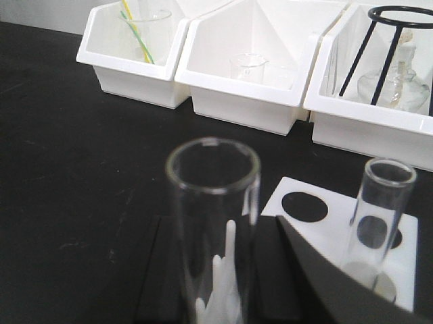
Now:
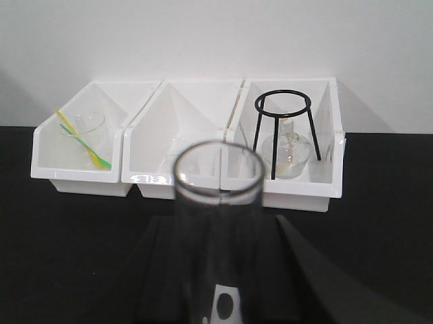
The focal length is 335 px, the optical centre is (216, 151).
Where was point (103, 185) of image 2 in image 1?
[152, 87]
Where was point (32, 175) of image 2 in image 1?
[77, 59]
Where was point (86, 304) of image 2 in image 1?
[100, 199]
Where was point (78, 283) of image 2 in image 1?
[97, 177]
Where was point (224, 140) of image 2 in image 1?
[318, 46]
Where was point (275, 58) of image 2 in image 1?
out of view
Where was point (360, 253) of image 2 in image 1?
out of view
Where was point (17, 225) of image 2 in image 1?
[50, 110]
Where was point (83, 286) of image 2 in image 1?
[102, 181]
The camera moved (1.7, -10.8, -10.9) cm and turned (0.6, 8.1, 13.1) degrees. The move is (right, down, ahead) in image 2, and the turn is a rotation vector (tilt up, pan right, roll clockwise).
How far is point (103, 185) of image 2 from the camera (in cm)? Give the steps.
In image 1: (152, 87)
Lens distortion: small
Without the rotation = (152, 87) rotated by (-0.6, -8.1, -13.1) degrees = (89, 110)
Parallax in y = 110 - 185 = -75 px
Pixels from centre = 110 - 151 = -41 px
Depth = (focal length * move down - pixels from centre * move ahead) / parallax = (335 * (-10.8) - (-41) * (-10.9)) / (-75) = (-3618 - 446.9) / (-75) = -4064.9 / (-75) = 54.2 cm
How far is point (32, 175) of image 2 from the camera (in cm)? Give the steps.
In image 1: (77, 59)
Lens distortion: small
Without the rotation = (77, 59) rotated by (-0.6, -8.1, -13.1) degrees = (0, 98)
Parallax in y = 98 - 175 = -77 px
Pixels from centre = 98 - 151 = -53 px
Depth = (focal length * move down - pixels from centre * move ahead) / parallax = (335 * (-10.8) - (-53) * (-10.9)) / (-77) = (-3618 - 577.7) / (-77) = -4195.7 / (-77) = 54.5 cm
